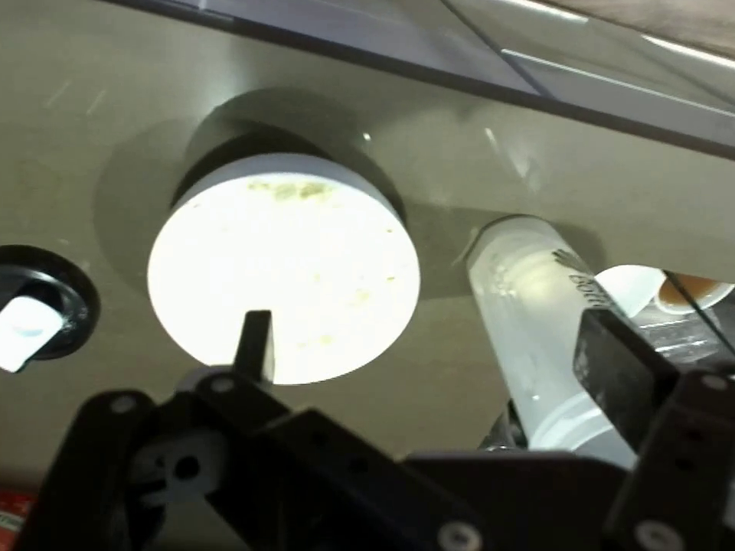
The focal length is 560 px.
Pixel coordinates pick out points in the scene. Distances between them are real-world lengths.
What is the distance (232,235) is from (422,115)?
0.144 metres

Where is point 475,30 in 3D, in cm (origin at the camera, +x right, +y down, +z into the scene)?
(11.5, -26.2, 61.5)

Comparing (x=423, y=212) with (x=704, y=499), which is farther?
(x=423, y=212)

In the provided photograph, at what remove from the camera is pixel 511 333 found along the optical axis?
0.345 m

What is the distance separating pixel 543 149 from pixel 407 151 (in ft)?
0.301

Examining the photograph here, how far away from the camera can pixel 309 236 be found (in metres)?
0.322

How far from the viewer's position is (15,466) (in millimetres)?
520

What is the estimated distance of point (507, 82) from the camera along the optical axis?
1.410ft

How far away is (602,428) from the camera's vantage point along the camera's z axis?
10.61 inches

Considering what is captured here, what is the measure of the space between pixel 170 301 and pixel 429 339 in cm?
22.6

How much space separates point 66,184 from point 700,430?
1.214 ft

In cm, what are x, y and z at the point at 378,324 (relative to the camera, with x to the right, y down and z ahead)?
(0.7, 3.2, 36.8)

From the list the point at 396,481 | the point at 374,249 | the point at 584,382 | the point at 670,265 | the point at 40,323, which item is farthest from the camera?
the point at 670,265

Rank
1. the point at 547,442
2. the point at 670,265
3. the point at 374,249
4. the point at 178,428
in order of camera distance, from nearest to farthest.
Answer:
1. the point at 178,428
2. the point at 547,442
3. the point at 374,249
4. the point at 670,265

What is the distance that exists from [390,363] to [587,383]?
33.4 centimetres

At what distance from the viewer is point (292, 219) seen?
314 millimetres

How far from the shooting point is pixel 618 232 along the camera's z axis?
43.5 centimetres

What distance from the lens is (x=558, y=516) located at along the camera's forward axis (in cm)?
8.6

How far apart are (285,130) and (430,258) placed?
14.7 cm

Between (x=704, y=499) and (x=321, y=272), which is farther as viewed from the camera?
(x=321, y=272)

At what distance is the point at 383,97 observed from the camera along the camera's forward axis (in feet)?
1.149

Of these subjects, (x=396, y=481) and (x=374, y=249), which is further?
(x=374, y=249)

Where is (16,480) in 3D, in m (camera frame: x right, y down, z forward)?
(-0.348, 0.204, 0.532)
